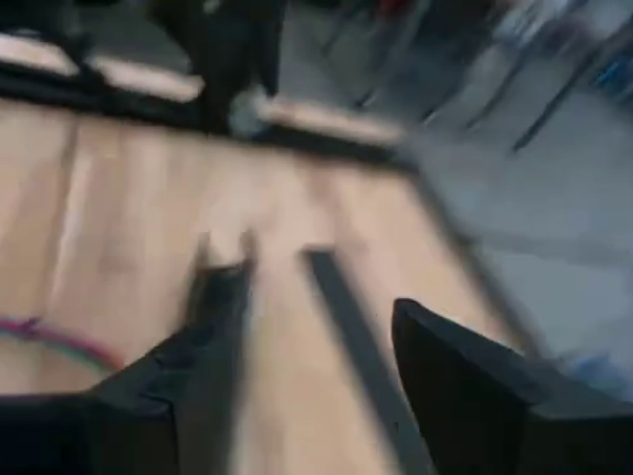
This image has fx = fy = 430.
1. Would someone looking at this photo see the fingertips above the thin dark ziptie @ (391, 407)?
yes
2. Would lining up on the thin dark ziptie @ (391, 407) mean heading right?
yes
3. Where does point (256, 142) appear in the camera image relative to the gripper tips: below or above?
above
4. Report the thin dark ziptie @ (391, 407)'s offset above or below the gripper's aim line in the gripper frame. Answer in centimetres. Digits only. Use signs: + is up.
-23.4
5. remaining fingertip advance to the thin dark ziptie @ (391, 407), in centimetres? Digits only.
22.6
